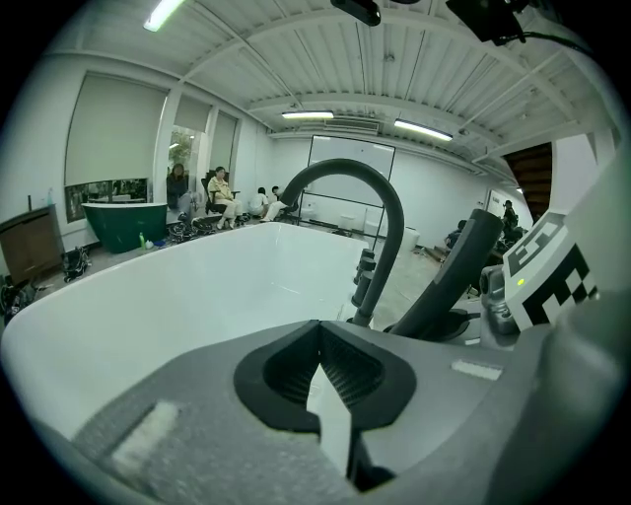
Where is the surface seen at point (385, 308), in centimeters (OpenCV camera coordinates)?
(59.1, 51.0, 118.6)

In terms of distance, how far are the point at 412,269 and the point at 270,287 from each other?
83.85 inches

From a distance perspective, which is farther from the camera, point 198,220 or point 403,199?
point 403,199

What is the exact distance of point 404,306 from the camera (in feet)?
4.065

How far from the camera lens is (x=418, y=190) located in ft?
10.425

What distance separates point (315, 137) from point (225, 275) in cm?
208.2

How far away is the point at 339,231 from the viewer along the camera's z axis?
2.890 metres

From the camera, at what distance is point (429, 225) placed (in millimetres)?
3328

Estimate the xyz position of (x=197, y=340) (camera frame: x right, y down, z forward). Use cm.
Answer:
(-54.4, 41.5, 50.8)

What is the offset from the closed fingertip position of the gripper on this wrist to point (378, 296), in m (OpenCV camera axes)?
(0.094, 0.025, 0.124)

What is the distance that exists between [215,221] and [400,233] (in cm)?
326.2

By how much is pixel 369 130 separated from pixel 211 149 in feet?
11.046

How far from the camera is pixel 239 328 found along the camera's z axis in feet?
2.343

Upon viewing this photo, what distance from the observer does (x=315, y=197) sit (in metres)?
3.970

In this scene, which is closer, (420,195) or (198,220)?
(198,220)

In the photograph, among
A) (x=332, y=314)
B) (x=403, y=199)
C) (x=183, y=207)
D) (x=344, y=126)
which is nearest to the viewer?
(x=332, y=314)

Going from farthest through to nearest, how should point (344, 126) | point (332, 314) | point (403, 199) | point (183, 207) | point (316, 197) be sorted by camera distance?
point (316, 197) > point (403, 199) > point (344, 126) > point (183, 207) > point (332, 314)

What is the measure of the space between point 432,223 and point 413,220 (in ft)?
1.744

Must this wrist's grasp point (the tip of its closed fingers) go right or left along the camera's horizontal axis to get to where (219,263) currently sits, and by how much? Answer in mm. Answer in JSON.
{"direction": "left", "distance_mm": 474}

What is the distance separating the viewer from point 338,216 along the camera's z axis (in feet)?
13.104

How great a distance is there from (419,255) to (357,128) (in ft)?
10.382

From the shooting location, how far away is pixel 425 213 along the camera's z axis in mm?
3282

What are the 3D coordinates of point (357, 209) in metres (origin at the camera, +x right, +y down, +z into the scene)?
(1.055, -1.058, 3.765)

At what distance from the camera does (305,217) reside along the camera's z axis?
370.7cm

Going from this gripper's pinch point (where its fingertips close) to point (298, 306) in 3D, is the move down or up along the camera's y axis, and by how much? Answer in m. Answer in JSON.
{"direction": "down", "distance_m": 0.317}

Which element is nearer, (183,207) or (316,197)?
(183,207)

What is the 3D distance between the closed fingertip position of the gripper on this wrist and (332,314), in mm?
877
